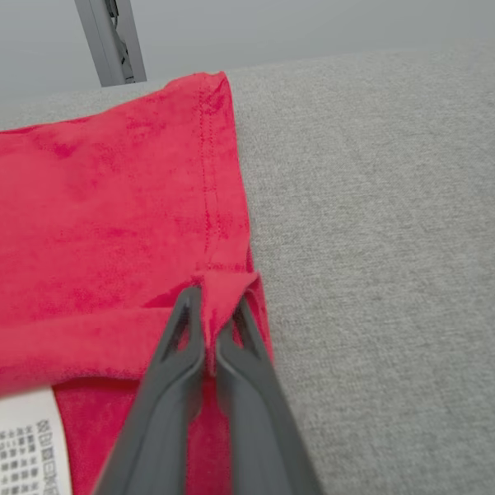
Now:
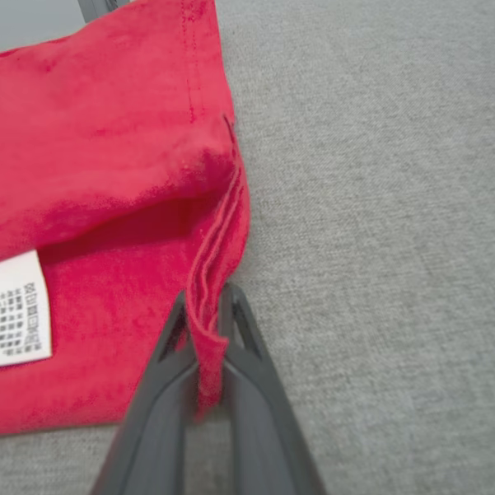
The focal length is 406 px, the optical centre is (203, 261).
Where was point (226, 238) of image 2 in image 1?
hidden
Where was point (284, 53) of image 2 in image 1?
[299, 146]
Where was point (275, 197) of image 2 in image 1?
[295, 316]
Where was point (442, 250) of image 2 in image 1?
[461, 386]
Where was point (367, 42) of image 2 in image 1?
[379, 136]
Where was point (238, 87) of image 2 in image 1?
[255, 184]
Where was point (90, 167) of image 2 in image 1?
[113, 275]
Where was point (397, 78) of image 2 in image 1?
[410, 181]
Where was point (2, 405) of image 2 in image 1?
out of view
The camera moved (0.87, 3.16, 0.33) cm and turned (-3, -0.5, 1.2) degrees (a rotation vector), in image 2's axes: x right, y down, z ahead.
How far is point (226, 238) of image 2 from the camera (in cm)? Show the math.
Same point in image 1: hidden, so can't triangulate
Estimated depth ≈ 11.1 cm
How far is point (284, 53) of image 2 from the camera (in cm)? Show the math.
Same point in image 1: (299, 146)
Lens distortion: small
Corrected for the turn = (299, 146) rotated by (3, 0.5, -1.2) degrees = (302, 120)
Parallax in y = 120 − 53 = 67 px
Pixels from centre = 120 − 261 = -141 px
Depth = (focal length × move down − pixels from centre × move ahead) / parallax = (406 × 3.16 − (-141) × 0.33) / 67 = (1282.96 − (-46.53)) / 67 = 1329.49 / 67 = 19.8 cm
